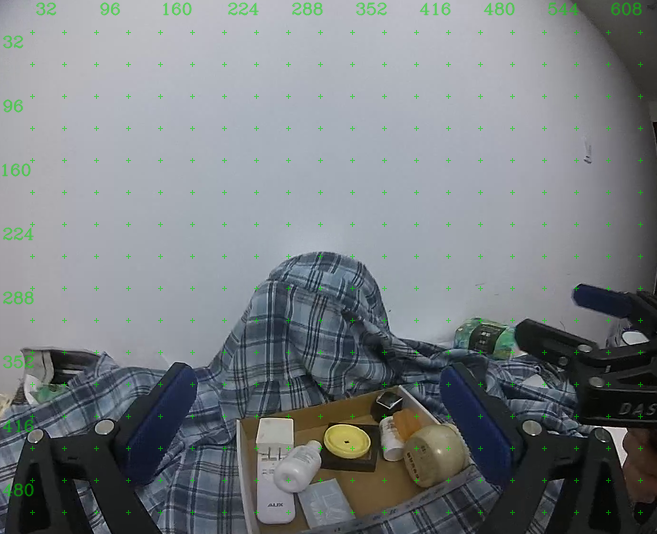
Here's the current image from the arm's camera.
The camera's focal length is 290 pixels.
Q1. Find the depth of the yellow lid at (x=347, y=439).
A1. 318 millimeters

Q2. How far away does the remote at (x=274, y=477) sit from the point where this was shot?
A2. 245 millimeters

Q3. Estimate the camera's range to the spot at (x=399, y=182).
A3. 516 millimeters

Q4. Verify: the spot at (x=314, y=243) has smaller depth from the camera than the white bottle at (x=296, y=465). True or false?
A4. False

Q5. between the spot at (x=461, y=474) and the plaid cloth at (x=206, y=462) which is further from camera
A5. The plaid cloth at (x=206, y=462)

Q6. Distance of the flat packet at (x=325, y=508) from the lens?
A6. 219 millimeters

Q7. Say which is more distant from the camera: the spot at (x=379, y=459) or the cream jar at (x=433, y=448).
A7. The spot at (x=379, y=459)

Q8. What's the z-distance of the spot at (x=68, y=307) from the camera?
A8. 365 millimeters

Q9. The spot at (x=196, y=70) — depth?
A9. 370 millimeters

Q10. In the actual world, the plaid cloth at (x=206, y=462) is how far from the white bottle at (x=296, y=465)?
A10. 123 millimeters

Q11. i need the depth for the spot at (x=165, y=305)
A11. 431 millimeters

